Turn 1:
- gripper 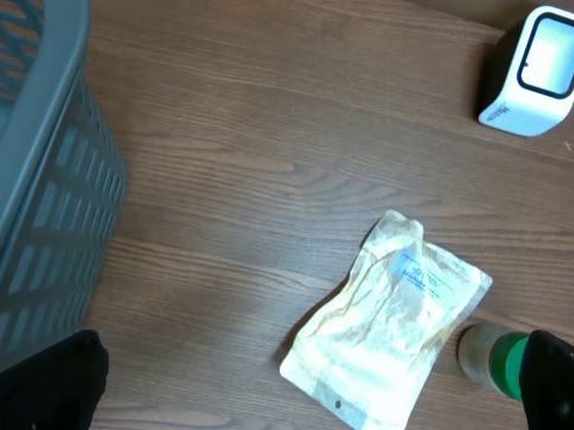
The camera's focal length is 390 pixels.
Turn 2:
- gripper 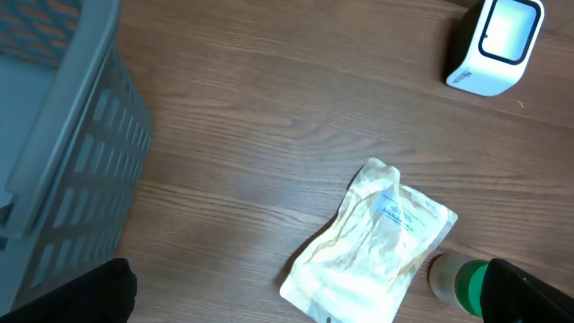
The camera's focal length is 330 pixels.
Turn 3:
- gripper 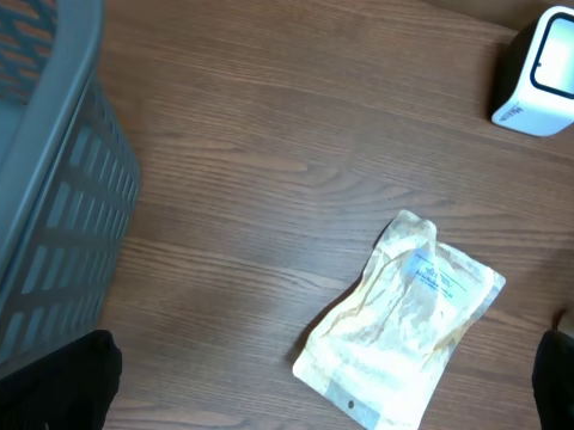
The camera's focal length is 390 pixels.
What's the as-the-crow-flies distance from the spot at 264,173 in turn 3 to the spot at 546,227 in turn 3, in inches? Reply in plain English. Best guess: 14.2 inches.
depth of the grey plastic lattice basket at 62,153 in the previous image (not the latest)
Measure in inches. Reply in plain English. Its depth is about 6.7 inches.
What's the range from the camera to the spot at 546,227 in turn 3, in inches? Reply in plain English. Roughly 18.6 inches from the viewpoint.
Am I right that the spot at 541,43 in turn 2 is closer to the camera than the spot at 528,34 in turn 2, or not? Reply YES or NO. NO.
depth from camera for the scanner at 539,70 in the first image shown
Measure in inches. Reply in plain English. I'd estimate 17.0 inches.
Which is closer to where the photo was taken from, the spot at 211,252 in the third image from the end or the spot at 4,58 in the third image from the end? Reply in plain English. The spot at 4,58 in the third image from the end.
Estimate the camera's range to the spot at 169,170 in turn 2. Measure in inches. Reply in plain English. 16.8 inches or so.
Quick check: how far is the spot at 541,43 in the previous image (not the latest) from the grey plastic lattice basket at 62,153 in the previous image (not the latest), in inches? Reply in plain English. 26.6 inches or so.
